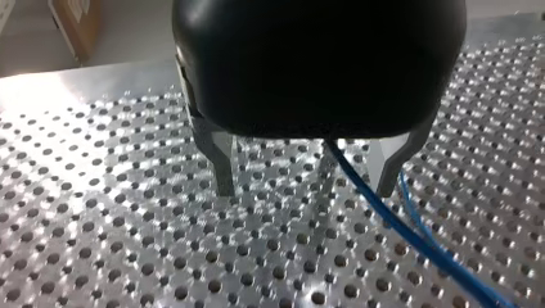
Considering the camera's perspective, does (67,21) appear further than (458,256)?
Yes

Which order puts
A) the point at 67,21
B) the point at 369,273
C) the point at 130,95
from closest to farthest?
the point at 369,273 < the point at 130,95 < the point at 67,21

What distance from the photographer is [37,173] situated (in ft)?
0.988

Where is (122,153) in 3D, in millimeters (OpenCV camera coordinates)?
(-123, -10, 313)

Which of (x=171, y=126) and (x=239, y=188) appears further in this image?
(x=171, y=126)

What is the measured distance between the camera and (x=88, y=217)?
27.4cm

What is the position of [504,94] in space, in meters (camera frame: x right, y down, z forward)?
(0.206, -0.065, 0.355)

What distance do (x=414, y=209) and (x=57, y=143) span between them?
0.285 meters

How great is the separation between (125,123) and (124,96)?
38mm

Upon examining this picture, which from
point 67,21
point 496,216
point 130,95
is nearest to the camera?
point 496,216

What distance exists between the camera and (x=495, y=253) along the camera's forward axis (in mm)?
251

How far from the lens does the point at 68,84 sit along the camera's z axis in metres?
0.374

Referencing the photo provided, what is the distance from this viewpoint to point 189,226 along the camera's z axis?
0.878ft

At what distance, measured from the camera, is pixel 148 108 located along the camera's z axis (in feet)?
1.143

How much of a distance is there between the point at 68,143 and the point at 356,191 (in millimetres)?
235

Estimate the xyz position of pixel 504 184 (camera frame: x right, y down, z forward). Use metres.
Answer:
(0.166, 0.013, 0.286)

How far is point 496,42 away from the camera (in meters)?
0.406

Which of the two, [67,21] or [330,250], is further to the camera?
[67,21]

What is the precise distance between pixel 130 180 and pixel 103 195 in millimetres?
22

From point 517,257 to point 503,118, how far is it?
0.442 ft

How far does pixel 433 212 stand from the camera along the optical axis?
0.272m

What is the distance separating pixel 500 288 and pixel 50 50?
5.600 ft

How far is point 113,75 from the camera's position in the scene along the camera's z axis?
0.382m
